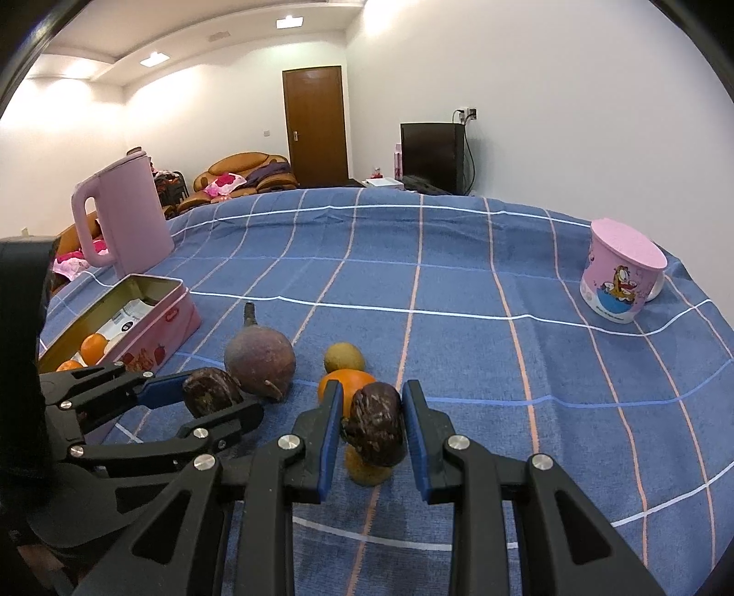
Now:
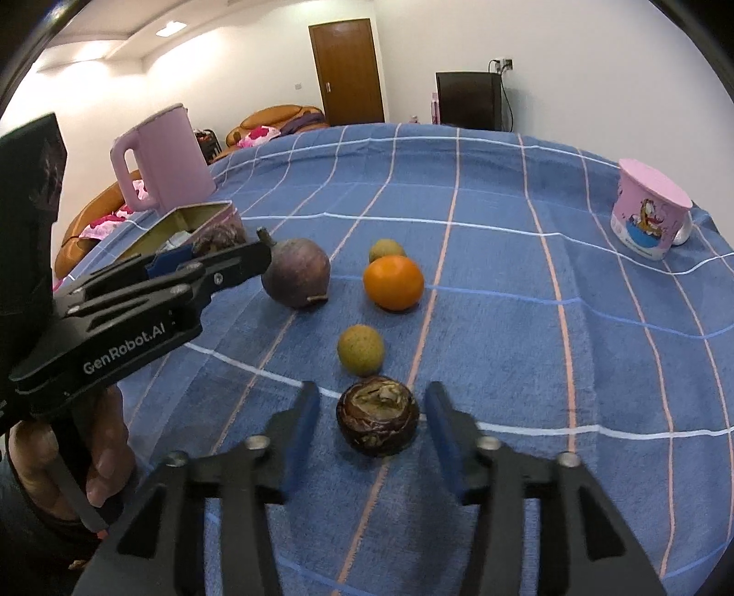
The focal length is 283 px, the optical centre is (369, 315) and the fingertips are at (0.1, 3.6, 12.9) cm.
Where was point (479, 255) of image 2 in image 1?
[443, 346]
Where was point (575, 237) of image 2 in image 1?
[544, 316]
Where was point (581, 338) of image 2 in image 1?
[552, 442]
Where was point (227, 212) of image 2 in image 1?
[179, 291]
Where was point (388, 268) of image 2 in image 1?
[344, 386]
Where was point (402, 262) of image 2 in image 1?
[359, 378]
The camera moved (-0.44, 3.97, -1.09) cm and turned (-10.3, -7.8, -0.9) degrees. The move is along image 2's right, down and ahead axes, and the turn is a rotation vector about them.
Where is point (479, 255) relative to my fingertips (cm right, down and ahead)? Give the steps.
Same point in image 1: (443, 346)
Lens distortion: too large to triangulate
Depth by eye ~ 20.8 cm
Right of the camera ~ 8.6 cm
Down from the camera ~ -4.7 cm
Offset = (right, down, depth) - fingertips = (8.6, -4.7, 20.8) - (0.1, 3.6, 12.9) = (8.5, -8.3, 7.9) cm
Between the fingers? no
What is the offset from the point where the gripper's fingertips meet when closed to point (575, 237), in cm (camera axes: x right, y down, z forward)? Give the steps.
Same point in image 1: (544, 316)
Lens distortion: too large to triangulate
Depth by eye ~ 21.6 cm
Right of the camera ~ 20.2 cm
Down from the camera ~ -7.7 cm
Offset = (right, down, depth) - fingertips = (20.2, -7.7, 21.6) - (0.1, 3.6, 12.9) = (20.1, -11.3, 8.7) cm
Between the fingers? no
